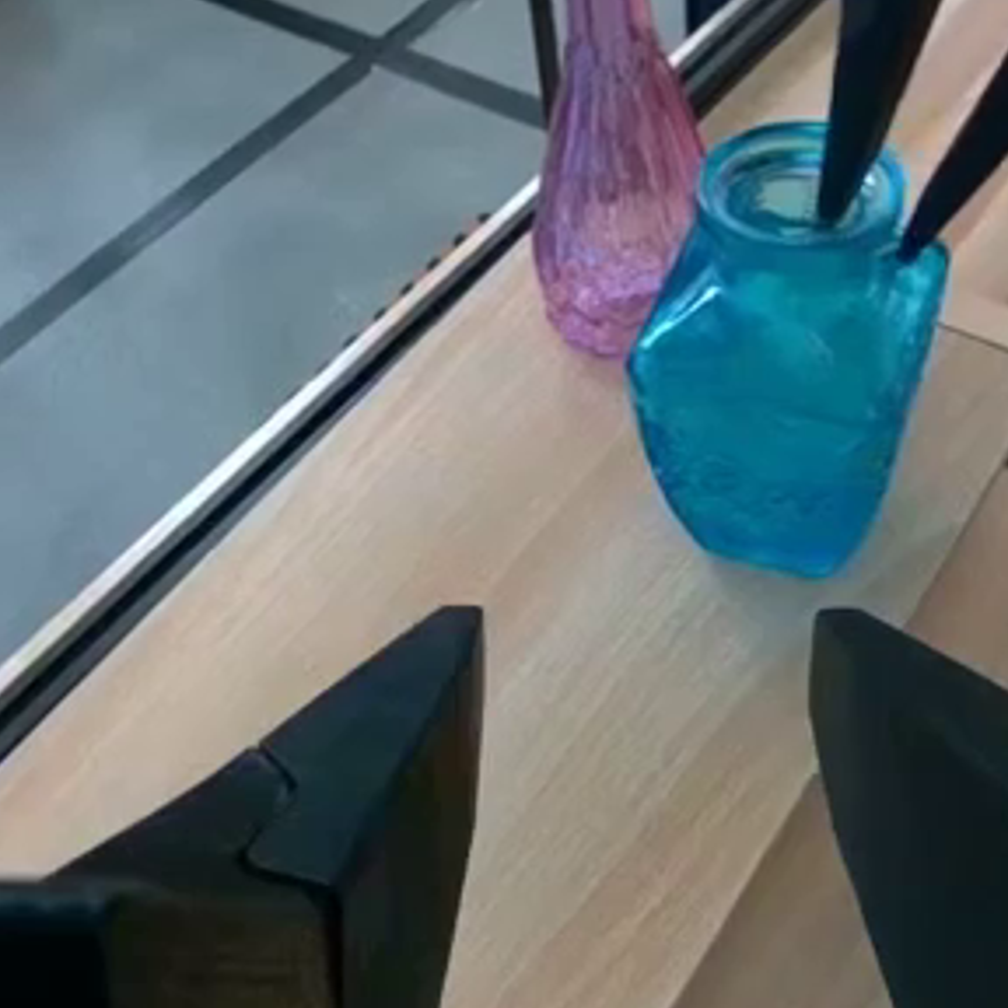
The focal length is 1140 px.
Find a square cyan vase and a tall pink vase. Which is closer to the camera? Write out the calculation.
Square cyan vase: at (792, 348), depth ≈ 25.5 cm
Tall pink vase: at (610, 120), depth ≈ 33.9 cm
Compare the depths: 25.5 < 33.9
Closer to the camera: square cyan vase
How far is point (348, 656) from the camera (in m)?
0.338
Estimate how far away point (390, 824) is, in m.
0.067
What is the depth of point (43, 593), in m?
1.487
